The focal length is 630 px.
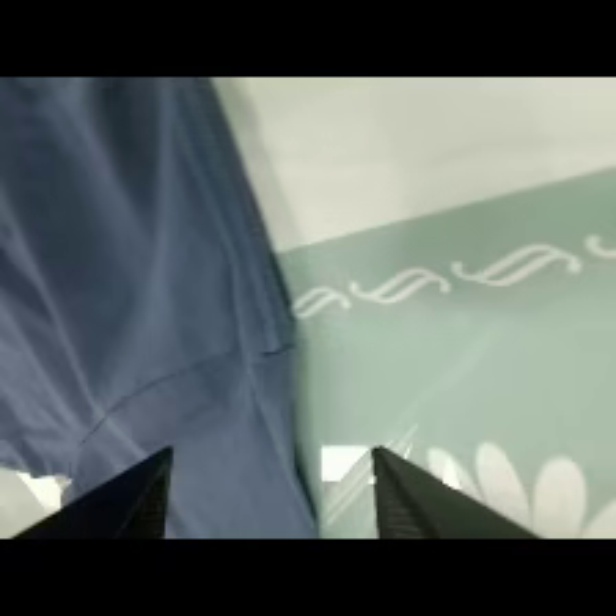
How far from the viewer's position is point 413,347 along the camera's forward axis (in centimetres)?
20.0

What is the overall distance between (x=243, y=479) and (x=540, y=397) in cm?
15.5

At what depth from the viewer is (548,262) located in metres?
0.161

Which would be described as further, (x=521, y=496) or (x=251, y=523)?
(x=251, y=523)

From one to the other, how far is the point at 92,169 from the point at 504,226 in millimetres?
167

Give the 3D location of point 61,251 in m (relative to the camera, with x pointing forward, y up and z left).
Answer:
(0.297, 0.043, 0.097)

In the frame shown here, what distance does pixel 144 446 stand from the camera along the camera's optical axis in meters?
0.343

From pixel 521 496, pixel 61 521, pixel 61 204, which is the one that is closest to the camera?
pixel 61 521

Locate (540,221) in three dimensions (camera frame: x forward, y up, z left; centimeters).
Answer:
(15.9, 3.1, -6.9)

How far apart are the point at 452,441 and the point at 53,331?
221mm

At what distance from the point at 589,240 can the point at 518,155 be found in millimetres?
27

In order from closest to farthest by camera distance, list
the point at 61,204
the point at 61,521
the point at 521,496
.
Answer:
the point at 61,521 → the point at 521,496 → the point at 61,204

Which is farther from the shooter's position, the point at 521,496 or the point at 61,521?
the point at 521,496

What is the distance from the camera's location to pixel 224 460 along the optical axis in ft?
0.984

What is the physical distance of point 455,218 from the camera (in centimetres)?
17.3

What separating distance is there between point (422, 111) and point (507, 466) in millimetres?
109

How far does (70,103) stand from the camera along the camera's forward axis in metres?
0.247

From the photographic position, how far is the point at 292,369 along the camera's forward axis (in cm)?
24.1

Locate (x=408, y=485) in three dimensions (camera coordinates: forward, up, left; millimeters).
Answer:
(163, -37, -37)

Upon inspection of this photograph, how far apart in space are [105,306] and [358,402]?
0.454ft

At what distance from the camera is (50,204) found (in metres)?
0.287

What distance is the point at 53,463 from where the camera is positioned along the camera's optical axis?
42.7 cm
